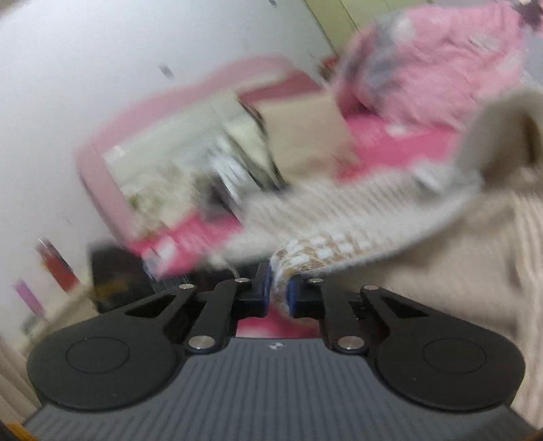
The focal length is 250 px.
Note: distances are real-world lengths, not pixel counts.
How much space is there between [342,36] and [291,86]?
90.3 cm

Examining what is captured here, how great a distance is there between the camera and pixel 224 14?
55.11 inches

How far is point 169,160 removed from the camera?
3.737 feet

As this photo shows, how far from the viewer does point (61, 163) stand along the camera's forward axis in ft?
2.87

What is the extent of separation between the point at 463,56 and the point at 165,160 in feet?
4.20

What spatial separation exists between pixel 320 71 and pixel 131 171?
5.358ft

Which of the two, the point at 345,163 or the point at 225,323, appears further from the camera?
the point at 345,163

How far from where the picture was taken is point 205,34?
4.348 ft

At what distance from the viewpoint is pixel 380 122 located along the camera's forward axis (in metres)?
0.82

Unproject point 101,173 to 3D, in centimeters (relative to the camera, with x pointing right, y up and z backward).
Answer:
(-80.7, 17.7, -96.1)

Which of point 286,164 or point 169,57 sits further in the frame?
point 169,57

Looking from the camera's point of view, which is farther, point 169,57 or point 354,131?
point 169,57

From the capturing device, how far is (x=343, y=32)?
1755 mm

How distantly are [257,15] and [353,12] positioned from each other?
0.80m

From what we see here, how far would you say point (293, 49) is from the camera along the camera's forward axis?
176.0cm

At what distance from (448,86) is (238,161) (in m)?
0.59

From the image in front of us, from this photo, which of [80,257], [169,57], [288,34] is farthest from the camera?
[288,34]

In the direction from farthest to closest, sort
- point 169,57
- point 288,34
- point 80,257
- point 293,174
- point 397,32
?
point 288,34
point 169,57
point 80,257
point 397,32
point 293,174

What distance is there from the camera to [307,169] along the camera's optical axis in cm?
54.0

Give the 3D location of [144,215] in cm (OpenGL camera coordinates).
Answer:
(-53.2, -1.5, -93.0)

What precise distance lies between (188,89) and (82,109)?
60.8 centimetres

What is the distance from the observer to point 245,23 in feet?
4.93

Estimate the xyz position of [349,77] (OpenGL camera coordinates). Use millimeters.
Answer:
(312, 570, -940)
